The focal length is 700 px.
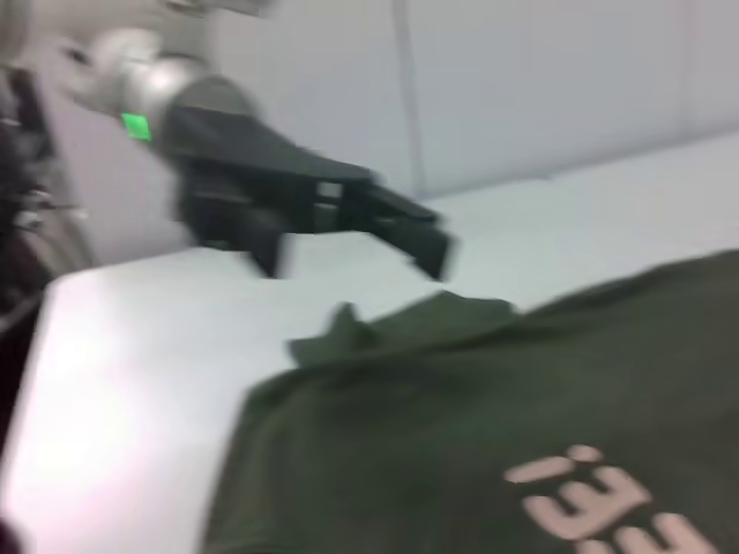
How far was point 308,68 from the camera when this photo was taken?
80.4 cm

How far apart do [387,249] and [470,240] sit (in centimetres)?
8.7

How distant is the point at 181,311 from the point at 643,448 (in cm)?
43.0

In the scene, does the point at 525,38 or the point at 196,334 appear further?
the point at 525,38

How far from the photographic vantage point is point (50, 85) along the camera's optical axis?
0.748 metres

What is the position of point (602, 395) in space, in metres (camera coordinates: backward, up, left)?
(-0.445, -0.073, -0.143)

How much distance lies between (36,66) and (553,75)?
1.951 feet

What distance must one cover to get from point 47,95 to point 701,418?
0.695 meters

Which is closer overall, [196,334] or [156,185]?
[196,334]

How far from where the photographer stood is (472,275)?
648 mm

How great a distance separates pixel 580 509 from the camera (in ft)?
1.180

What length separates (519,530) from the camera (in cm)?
35.3

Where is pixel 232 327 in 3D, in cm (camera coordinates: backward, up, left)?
(-61.6, -4.2, 12.6)

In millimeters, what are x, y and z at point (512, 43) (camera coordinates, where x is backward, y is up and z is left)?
(-850, 286, -164)

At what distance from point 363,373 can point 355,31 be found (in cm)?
46.4

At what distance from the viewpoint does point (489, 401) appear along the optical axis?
45.5 centimetres

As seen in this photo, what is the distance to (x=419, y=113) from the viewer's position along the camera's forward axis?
855 millimetres

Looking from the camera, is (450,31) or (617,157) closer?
(450,31)

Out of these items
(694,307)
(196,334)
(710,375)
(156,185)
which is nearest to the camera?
(710,375)

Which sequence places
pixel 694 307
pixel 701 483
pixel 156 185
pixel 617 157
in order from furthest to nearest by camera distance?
pixel 617 157, pixel 156 185, pixel 694 307, pixel 701 483

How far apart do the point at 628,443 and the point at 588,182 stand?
0.513 metres

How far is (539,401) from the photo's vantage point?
44.8 cm

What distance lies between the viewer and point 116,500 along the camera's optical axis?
1.373 ft
